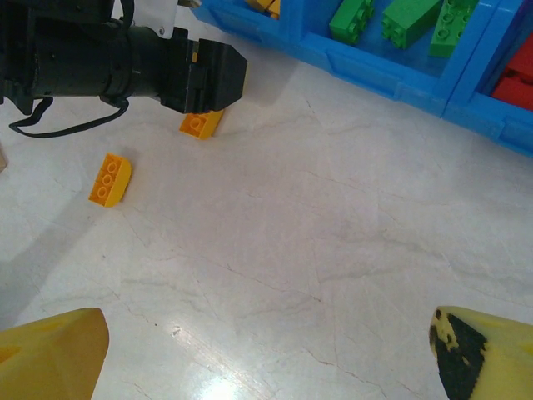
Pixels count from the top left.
Prompt: Tap the orange lego at pixel (113, 177) on its side farthest from the small green brick at pixel (408, 18). Does it scoot right or left as the camera sees it?
Response: right

Prompt: Would a gripper nudging the orange lego at pixel (113, 177) straight to the image's vertical midline push it right or left?
Response: right

